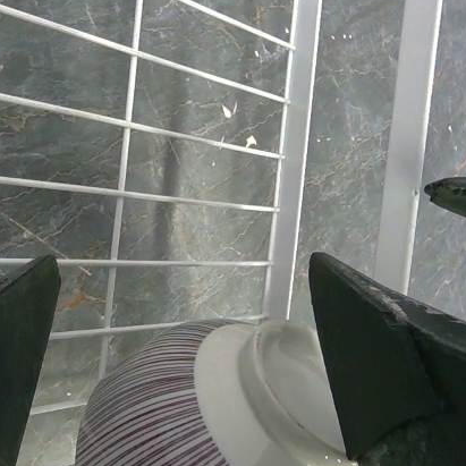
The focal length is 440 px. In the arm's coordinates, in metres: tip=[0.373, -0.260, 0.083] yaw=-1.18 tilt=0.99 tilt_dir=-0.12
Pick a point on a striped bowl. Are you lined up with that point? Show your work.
Striped bowl: at (223, 398)
Spot straight below the gripper: (90, 238)
Error right in the image ≈ -0.003 m
Error up in the image ≈ -0.037 m
Image right, in the arm's axes = (cos(yaw), sin(yaw)) = (cos(-1.18), sin(-1.18)) = (0.381, -0.925)
Image up, in the arm's axes = (-sin(yaw), cos(yaw)) = (0.925, 0.381)
Move = error right · image right + error up · image up = -0.003 · (0.381, -0.925) + (-0.037) · (0.925, 0.381) = (-0.035, -0.011) m
New position = tip + move = (0.373, -0.260) + (-0.035, -0.011) = (0.338, -0.271) m
Distance to move = √((-0.035)² + (-0.011)²) = 0.037 m
Lined up (within 0.02 m)? 0.037 ≥ 0.02, so no
